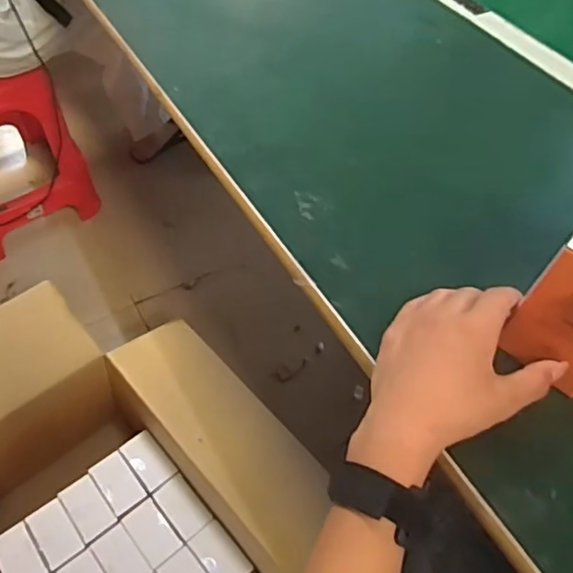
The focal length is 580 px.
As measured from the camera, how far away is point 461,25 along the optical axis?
2.391ft

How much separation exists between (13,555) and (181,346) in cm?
41.9

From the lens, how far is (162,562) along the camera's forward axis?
0.90 m

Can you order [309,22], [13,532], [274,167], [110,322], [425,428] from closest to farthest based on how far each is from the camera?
1. [425,428]
2. [274,167]
3. [309,22]
4. [13,532]
5. [110,322]

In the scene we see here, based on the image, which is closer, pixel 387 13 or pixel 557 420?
pixel 557 420

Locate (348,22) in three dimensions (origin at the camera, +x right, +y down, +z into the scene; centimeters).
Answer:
(6.9, -31.7, 71.3)

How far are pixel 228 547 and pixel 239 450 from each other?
158 millimetres

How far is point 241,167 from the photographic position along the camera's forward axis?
1.836 ft

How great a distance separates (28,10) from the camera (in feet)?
3.22

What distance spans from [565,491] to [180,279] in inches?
40.86

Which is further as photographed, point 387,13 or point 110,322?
point 110,322

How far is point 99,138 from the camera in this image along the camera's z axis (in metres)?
1.57

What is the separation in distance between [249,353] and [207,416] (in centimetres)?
33.3

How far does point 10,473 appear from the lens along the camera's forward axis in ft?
3.22

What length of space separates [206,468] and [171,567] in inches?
6.71

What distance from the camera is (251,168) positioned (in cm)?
56.0

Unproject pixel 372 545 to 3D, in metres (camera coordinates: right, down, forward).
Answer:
(0.046, 0.148, 0.351)

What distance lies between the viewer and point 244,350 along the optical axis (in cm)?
124.9

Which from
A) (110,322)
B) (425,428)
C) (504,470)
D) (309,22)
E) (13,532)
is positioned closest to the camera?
(425,428)

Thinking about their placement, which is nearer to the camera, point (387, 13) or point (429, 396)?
point (429, 396)

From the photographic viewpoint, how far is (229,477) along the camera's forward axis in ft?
2.86

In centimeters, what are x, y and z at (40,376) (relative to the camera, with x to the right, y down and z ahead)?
(-41.2, 15.1, 92.0)

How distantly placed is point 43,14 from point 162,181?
569 mm
